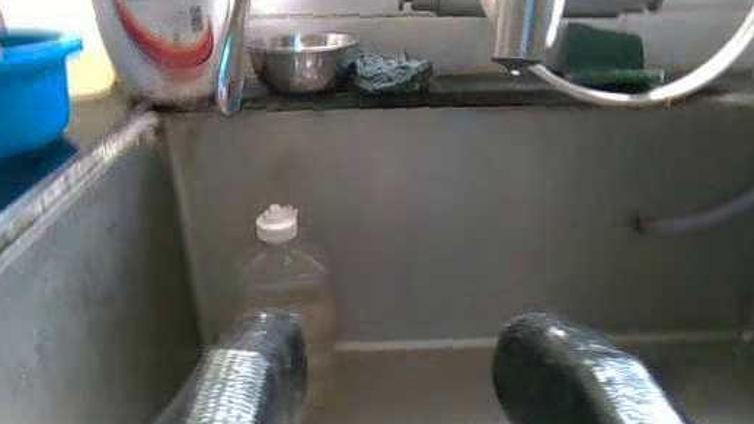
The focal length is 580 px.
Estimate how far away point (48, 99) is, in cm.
31.1
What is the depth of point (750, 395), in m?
0.486
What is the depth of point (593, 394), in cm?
6.8
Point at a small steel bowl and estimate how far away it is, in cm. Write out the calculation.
Pixel: (299, 63)
Opposite edges: (254, 64), (351, 64)
Size in pixels = 351 - 254 = 97 px
True size ~ 7.2 cm
Depth = focal length * true size / size in pixels = 580 * 7.2 / 97 = 43.1 cm
